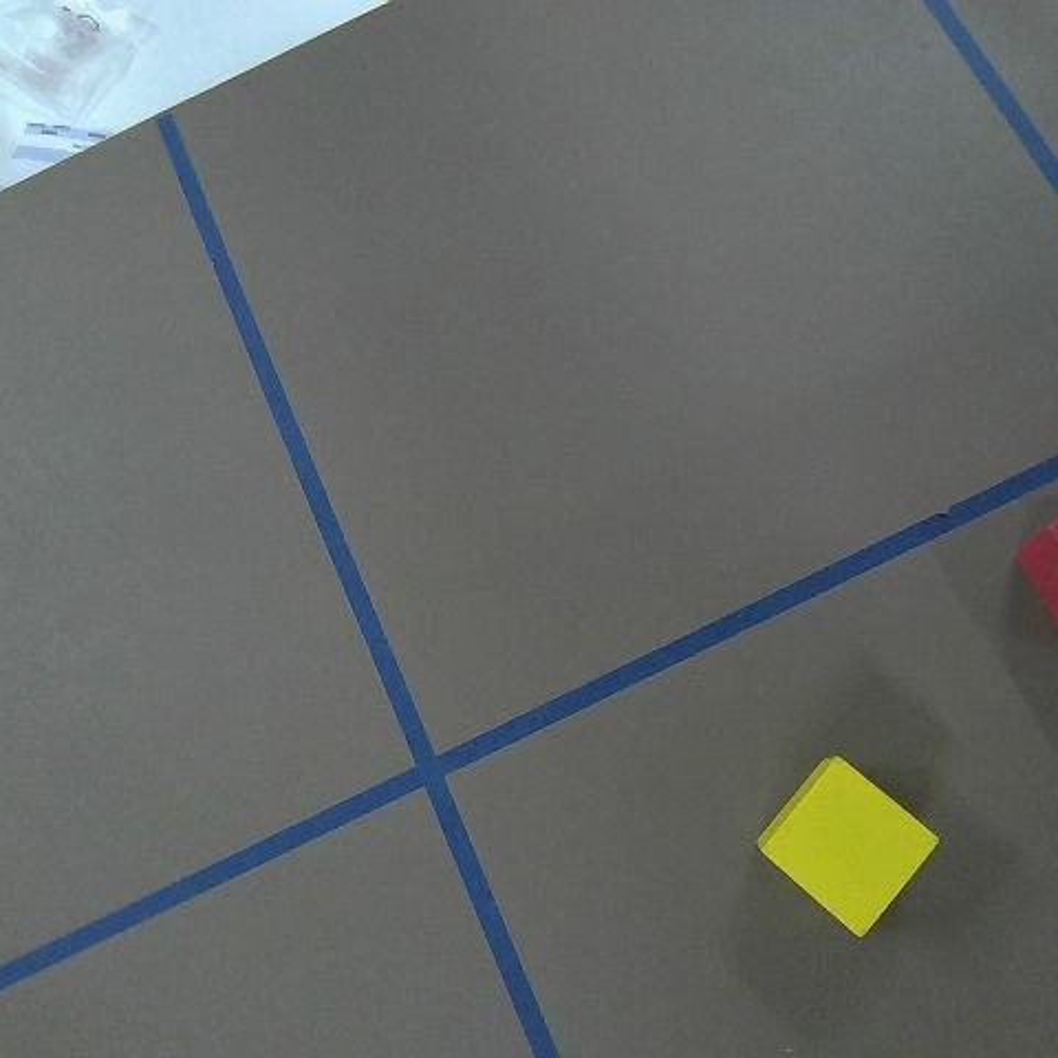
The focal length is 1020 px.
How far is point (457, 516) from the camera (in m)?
0.504
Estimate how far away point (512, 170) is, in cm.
54.3
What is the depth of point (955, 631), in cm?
46.5
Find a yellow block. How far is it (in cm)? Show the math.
Pixel: (838, 838)
Endpoints: (792, 800), (900, 888)
Span in the image = √((900 - 792)² + (888 - 800)²) = 139 px
Real span ≈ 5.2 cm
Depth = focal length · real span / span in the image = 1020 · 5.2 / 139 = 38.2 cm
